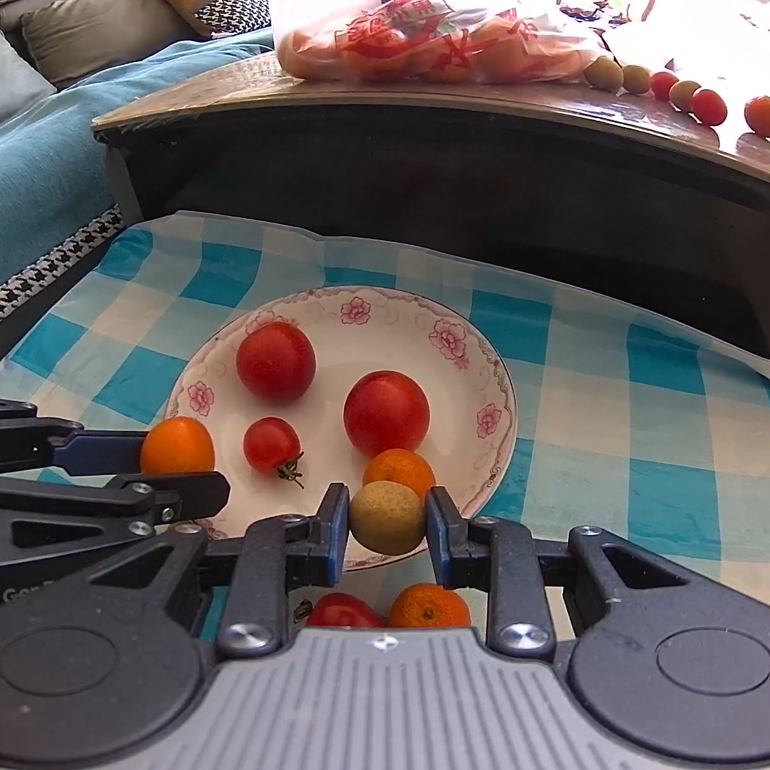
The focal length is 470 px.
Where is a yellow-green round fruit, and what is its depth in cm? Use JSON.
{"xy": [385, 511], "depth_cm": 13.0}
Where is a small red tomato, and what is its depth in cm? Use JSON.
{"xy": [272, 449], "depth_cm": 22.5}
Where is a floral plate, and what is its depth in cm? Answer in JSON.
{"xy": [360, 332], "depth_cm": 29.4}
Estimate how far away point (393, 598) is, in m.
0.20
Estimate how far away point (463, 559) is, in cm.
9.7
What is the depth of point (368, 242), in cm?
32.3
